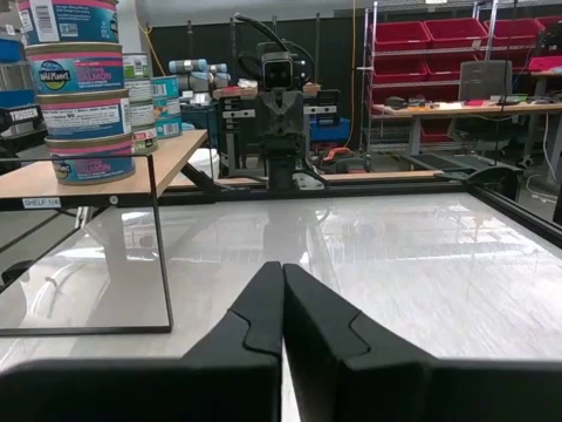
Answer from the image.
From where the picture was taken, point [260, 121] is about 609 millimetres away.
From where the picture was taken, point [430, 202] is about 738 millimetres away.
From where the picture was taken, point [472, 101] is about 3571 millimetres away.
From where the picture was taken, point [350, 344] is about 63 millimetres away.
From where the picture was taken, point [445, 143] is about 3838 millimetres away.
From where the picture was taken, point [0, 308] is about 415 millimetres away.
